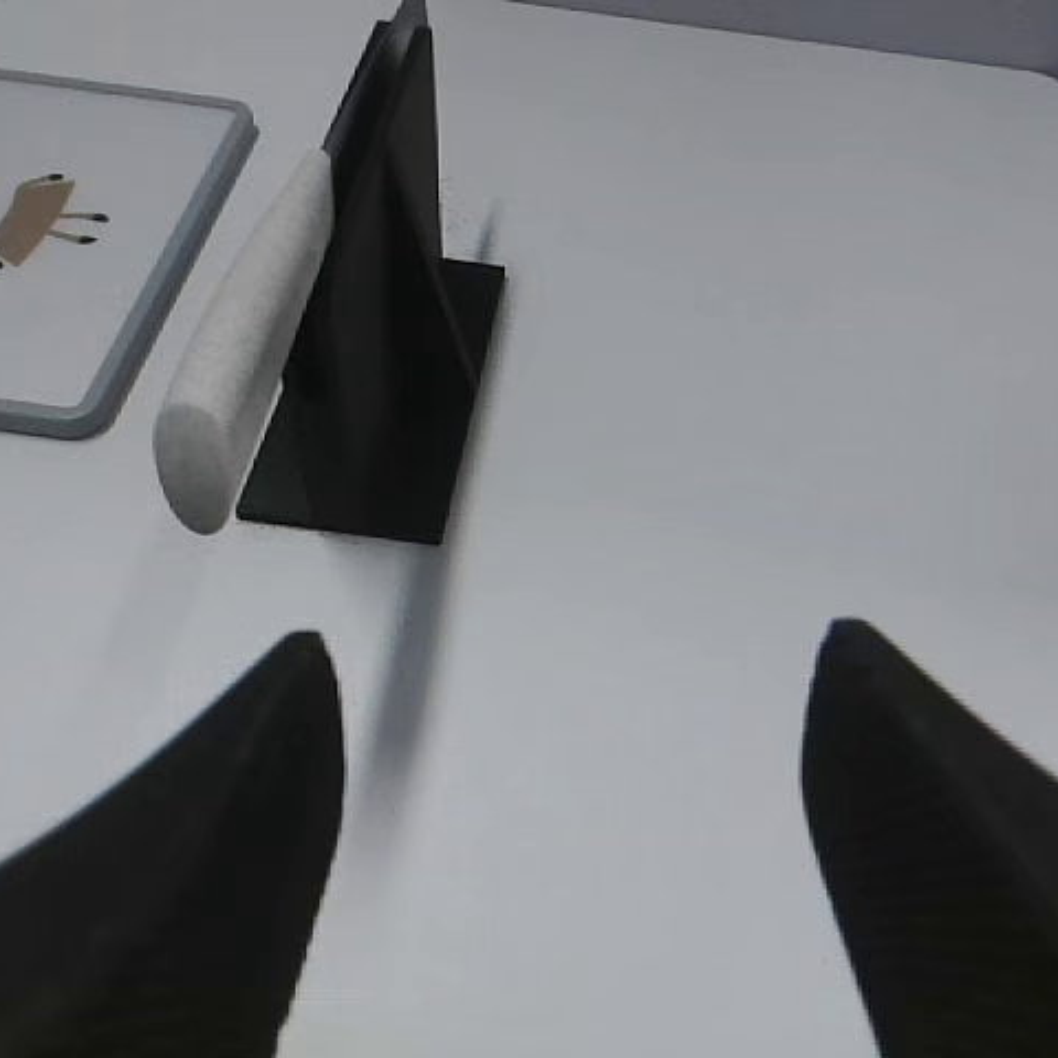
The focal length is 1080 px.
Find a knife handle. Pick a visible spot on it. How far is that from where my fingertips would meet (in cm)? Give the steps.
Where the fingertips would meet: at (582, 715), depth ≈ 12.1 cm
Knife handle: at (247, 340), depth ≈ 26.9 cm
Ahead = object depth - fingertip depth = 26.9 - 12.1 = 14.8 cm
Right of the fingertips ≈ -8.4 cm
Down from the fingertips ≈ -6.2 cm
Straight-line distance = √(ahead² + right² + down²) = √(14.8² + (-8.4)² + (-6.2)²) = 18.1 cm
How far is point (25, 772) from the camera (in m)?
0.350
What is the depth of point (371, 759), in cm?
36.0
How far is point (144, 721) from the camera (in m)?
0.363
